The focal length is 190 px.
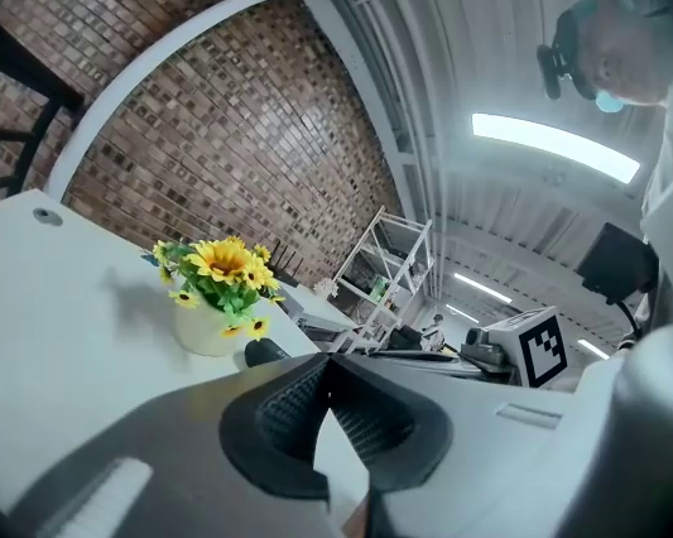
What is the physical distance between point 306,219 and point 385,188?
3.715 feet

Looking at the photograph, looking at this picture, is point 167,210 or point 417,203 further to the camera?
point 417,203

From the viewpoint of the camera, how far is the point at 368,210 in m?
1.975

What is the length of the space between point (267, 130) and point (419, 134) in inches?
54.62

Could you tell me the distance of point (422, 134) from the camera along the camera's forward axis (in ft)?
4.795

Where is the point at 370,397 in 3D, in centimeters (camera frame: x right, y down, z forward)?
(1.6, 5.9, 7.8)

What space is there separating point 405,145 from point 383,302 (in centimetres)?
181.2

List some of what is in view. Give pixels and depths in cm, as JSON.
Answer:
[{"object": "case", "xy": [263, 351], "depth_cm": 28.4}]

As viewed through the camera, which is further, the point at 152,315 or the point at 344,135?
the point at 344,135

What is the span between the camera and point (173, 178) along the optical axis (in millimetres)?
708

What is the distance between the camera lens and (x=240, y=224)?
1.092 metres

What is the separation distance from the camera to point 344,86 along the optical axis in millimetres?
1100

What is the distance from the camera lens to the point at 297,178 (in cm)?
123.4

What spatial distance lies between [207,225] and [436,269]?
4.527m

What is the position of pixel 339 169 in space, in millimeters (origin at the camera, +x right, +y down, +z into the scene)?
(27, -821, 1458)

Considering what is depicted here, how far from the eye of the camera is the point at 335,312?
154.0 cm

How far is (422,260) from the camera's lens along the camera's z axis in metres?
2.369
